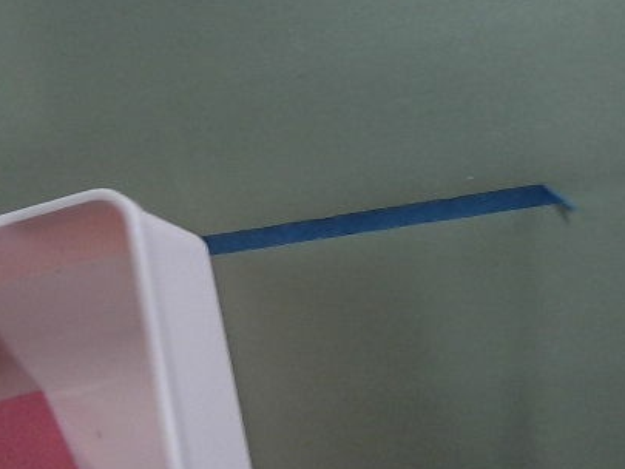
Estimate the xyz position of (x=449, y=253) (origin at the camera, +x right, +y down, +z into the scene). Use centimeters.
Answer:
(6.4, 0.9, 33.3)

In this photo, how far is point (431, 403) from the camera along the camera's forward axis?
0.332 metres

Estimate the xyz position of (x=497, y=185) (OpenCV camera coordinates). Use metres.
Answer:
(0.086, -0.023, 0.330)

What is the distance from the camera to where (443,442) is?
0.330 metres

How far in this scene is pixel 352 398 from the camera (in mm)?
338

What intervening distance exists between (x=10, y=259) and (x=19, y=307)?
5.3 cm

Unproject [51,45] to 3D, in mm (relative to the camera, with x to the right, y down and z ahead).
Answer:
(-137, -99, 372)

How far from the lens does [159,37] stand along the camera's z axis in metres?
0.362

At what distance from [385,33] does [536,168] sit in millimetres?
96

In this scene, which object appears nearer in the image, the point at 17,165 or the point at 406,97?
the point at 406,97

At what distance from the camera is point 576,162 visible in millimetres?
324

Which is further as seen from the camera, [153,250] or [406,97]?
[406,97]

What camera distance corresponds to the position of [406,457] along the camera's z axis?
0.333m

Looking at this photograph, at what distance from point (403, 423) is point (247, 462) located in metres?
0.075

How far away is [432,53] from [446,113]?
0.098 feet

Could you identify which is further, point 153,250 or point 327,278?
point 327,278

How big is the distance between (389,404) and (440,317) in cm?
4.7

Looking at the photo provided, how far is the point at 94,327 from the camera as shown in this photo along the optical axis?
1.171 ft

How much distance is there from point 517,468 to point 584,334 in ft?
0.221

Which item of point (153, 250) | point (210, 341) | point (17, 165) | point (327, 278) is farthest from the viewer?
point (17, 165)

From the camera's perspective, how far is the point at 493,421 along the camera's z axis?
1.072 feet

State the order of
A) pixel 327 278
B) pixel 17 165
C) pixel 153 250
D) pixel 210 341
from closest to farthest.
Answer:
1. pixel 153 250
2. pixel 210 341
3. pixel 327 278
4. pixel 17 165

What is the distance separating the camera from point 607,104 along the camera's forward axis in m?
0.322
